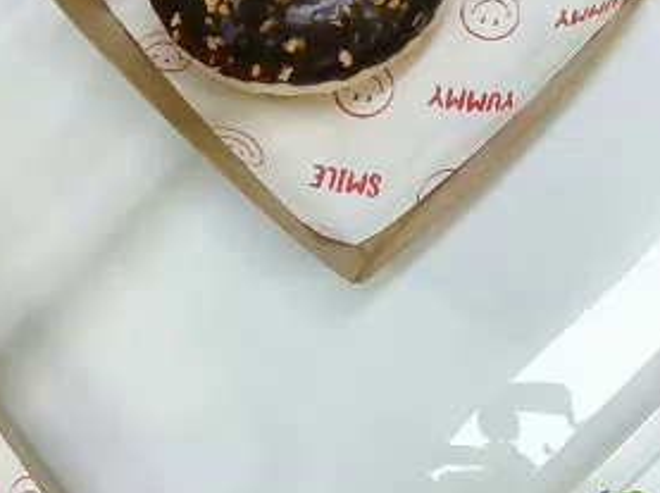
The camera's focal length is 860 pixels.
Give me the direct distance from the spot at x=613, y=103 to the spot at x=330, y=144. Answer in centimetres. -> 8.3 cm
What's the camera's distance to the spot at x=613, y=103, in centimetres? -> 23.8 cm
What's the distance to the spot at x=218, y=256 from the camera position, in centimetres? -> 25.1 cm
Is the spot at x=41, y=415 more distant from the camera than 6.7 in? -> yes
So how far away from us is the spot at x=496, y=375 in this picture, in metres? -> 0.233 m
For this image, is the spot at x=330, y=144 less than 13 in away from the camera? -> yes
